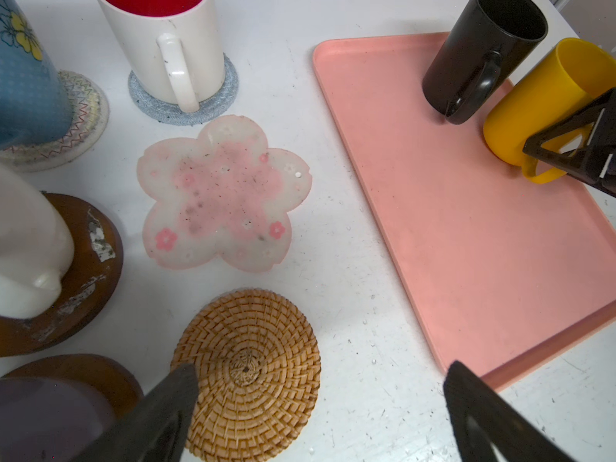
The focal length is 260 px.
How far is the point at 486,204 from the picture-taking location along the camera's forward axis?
27.8 cm

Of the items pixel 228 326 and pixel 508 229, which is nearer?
pixel 228 326

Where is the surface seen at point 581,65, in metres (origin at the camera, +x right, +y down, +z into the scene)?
(0.277, -0.157, 0.247)

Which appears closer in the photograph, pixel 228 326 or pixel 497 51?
pixel 228 326

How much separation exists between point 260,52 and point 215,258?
241 millimetres

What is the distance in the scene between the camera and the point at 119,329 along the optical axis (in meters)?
0.196

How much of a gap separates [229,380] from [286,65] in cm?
31.1

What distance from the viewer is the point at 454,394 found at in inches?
3.44

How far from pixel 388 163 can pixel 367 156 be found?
0.024 metres

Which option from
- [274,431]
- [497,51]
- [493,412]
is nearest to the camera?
[493,412]

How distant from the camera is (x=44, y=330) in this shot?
18.1cm

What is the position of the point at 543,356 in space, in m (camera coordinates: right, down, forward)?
(0.207, 0.103, 0.221)

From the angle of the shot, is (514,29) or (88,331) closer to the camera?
(88,331)

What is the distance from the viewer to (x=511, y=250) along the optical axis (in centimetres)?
26.2

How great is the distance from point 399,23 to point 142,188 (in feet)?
1.316

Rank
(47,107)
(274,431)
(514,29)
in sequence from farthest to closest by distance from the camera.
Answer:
(514,29) > (47,107) > (274,431)

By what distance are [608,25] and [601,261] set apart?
474 mm

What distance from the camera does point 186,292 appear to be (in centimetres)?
21.0

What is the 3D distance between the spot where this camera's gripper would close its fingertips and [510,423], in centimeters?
5.7

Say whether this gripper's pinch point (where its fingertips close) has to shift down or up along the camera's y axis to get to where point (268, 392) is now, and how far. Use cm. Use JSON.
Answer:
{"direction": "down", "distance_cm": 6.0}

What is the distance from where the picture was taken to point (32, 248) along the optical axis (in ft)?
0.490

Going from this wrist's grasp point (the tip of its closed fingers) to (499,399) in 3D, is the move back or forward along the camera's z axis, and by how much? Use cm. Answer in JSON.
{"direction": "back", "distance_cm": 2.3}

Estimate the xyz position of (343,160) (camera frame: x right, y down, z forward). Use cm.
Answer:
(3.9, -7.0, 27.4)

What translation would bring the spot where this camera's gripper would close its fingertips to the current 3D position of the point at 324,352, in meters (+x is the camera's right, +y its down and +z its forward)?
(0.010, 0.042, 0.114)

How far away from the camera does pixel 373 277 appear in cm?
23.5

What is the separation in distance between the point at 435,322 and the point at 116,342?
25.1 centimetres

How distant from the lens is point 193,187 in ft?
0.782
